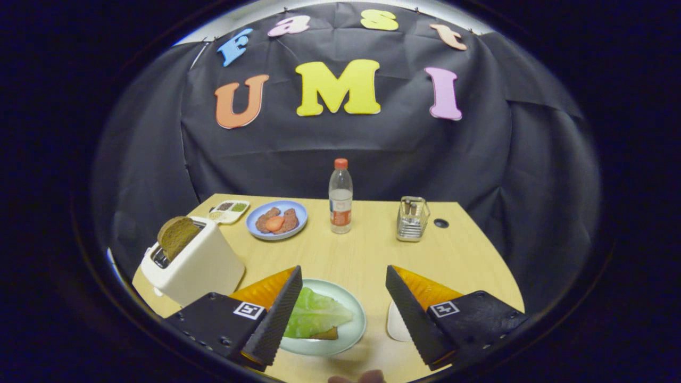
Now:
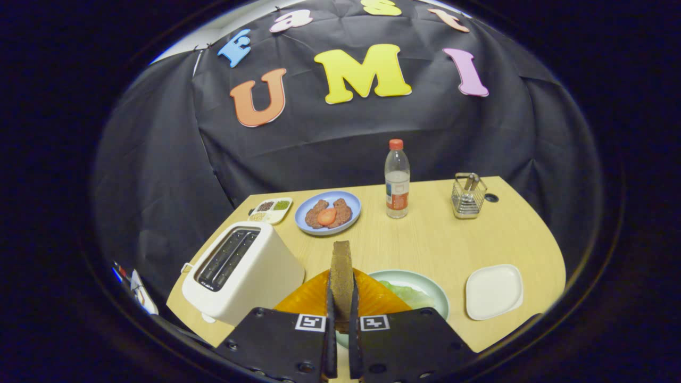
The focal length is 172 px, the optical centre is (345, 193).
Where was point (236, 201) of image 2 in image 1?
[202, 198]
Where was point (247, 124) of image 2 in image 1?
[223, 125]
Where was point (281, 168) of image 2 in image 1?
[245, 172]
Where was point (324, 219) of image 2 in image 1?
[271, 225]
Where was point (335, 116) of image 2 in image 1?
[303, 128]
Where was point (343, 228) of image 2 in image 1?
[287, 236]
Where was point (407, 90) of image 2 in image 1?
[376, 109]
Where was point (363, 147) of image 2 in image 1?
[323, 161]
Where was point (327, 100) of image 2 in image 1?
[298, 111]
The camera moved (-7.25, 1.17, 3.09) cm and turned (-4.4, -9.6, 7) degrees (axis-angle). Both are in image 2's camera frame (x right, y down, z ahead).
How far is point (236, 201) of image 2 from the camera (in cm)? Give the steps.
In image 1: (202, 198)
Lens distortion: too large to triangulate
Depth ≈ 91.8 cm
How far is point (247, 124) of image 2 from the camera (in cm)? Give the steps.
In image 1: (223, 125)
Lens distortion: too large to triangulate
Depth ≈ 67.8 cm
